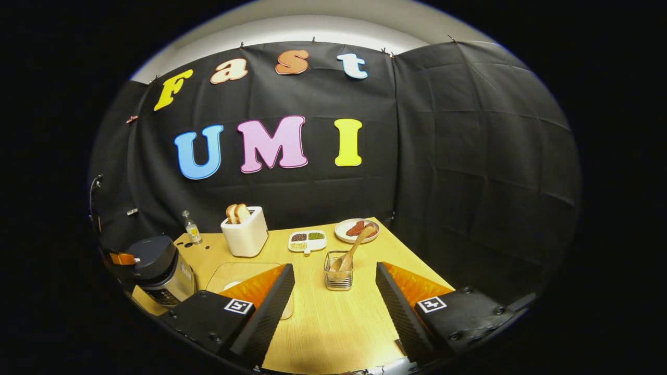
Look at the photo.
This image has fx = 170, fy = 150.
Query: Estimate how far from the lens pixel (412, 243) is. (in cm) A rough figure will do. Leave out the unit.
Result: 102
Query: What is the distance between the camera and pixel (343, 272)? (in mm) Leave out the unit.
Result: 372
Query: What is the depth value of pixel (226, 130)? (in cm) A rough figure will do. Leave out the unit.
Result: 69
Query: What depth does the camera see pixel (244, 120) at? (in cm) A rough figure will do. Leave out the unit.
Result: 71
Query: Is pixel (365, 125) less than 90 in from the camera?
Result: yes
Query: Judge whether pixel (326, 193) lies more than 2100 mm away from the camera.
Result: no
